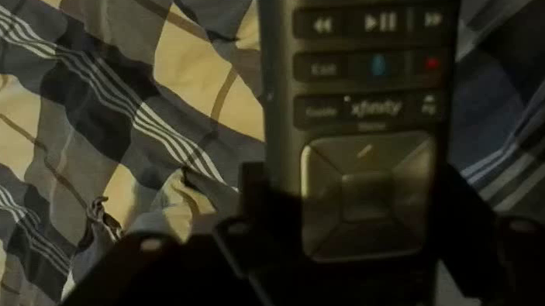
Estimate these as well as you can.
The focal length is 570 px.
Let me know the depth of the spot at pixel (147,193). Answer in inches. 24.6 in
Along the viewing direction, how far away is the spot at pixel (516,135) (inches)? 11.2 in
Compute the norm of the vector from the spot at pixel (87,67) to the spot at pixel (147,193). Answer in inches. 6.0 in
What depth would a depth sensor at the camera report for the spot at pixel (87,67) (inches)? 24.0 in
Guess how far the spot at pixel (22,138) is from the lens. Answer in inches. 28.9 in
What depth does the camera see the spot at pixel (392,183) at (inches)? 5.6 in
